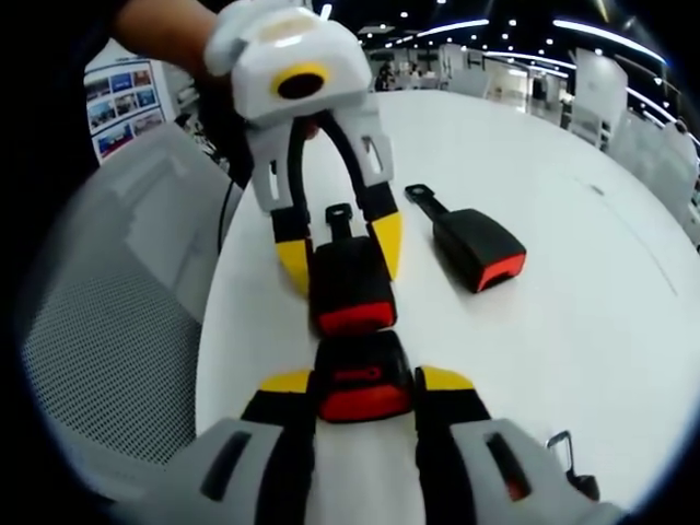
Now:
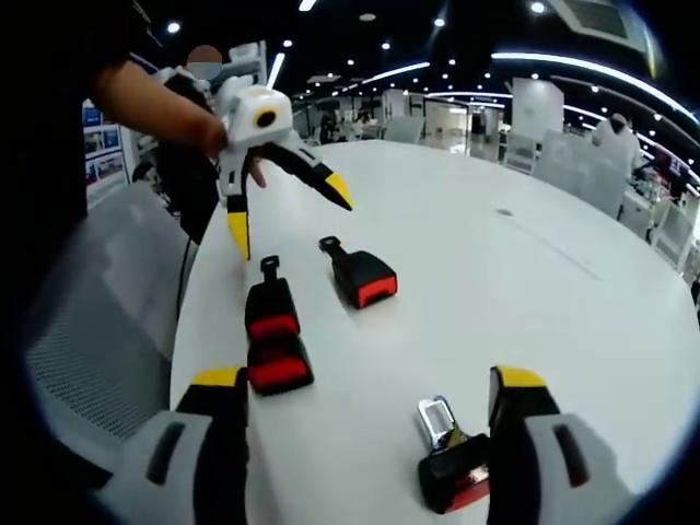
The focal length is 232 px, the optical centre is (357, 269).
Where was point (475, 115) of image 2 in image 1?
[536, 80]
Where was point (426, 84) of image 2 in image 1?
[484, 42]
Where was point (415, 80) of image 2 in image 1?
[473, 37]
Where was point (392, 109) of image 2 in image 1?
[450, 63]
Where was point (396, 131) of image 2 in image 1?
[460, 86]
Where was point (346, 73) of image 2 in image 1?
[399, 25]
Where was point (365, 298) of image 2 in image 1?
[488, 279]
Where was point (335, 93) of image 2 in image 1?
[388, 45]
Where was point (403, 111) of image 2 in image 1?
[461, 65]
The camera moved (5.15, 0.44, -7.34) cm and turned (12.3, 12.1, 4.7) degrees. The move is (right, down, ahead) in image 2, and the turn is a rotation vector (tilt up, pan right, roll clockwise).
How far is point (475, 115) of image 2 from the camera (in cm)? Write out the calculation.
Same point in image 1: (536, 80)
Lens distortion: too large to triangulate
Estimated depth ~ 444.4 cm
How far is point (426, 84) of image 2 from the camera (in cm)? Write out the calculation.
Same point in image 1: (484, 42)
Lens distortion: too large to triangulate
Estimated depth ~ 475.2 cm
